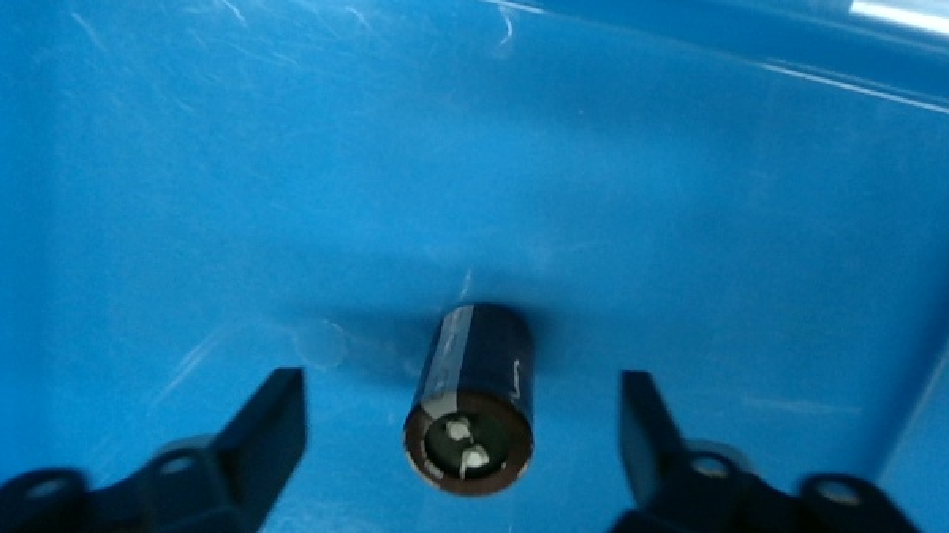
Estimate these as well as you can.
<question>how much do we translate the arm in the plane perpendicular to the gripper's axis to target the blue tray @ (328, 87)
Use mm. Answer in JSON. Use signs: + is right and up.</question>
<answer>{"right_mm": -35, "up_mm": 87}</answer>
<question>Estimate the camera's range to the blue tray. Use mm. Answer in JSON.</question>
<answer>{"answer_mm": 160}</answer>
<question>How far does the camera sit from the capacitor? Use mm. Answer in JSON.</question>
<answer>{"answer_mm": 139}</answer>
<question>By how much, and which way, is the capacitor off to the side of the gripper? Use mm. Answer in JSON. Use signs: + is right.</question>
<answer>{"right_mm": 3}</answer>
